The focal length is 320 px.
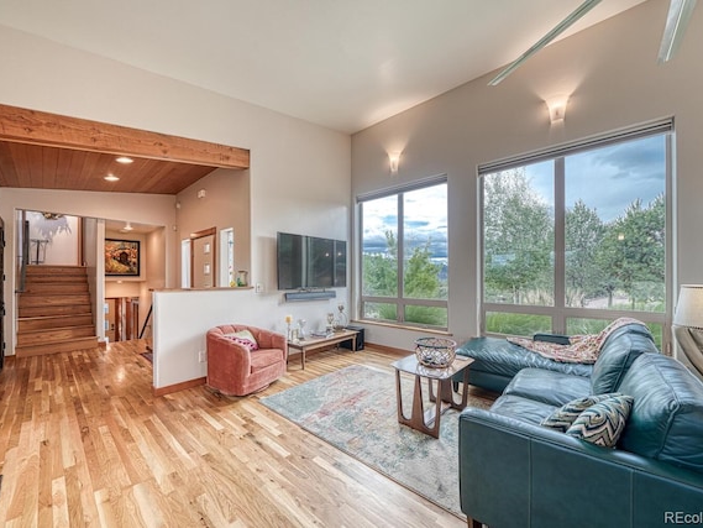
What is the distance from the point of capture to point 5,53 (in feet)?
9.24

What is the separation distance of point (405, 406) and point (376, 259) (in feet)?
9.76

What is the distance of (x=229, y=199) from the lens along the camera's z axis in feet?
16.0

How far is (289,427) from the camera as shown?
279 centimetres

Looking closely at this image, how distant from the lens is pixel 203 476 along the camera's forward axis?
2.13 m

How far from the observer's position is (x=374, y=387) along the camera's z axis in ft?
12.0

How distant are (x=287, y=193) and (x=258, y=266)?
1221 mm

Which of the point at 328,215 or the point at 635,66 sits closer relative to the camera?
the point at 635,66

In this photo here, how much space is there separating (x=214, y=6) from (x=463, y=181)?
3421 mm

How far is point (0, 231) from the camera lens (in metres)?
4.40

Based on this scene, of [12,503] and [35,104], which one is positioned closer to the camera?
[12,503]

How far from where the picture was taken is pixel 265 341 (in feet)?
13.1

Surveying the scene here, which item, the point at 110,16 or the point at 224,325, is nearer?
the point at 110,16

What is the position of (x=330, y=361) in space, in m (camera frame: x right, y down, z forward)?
(-0.32, 1.45, 4.75)

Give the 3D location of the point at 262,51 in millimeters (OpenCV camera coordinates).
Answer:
(-965, -2300, 3441)

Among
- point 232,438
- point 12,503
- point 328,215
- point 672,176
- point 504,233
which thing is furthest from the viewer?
point 328,215

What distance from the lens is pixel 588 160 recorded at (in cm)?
364

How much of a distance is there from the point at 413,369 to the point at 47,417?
11.3ft

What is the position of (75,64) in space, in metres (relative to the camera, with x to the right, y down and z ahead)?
(-2.75, -1.99, 3.15)

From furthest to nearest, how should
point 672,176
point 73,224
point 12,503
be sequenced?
point 73,224, point 672,176, point 12,503

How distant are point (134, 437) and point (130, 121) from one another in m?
3.15

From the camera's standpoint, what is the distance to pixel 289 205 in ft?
16.1

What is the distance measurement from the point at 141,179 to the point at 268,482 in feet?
17.2
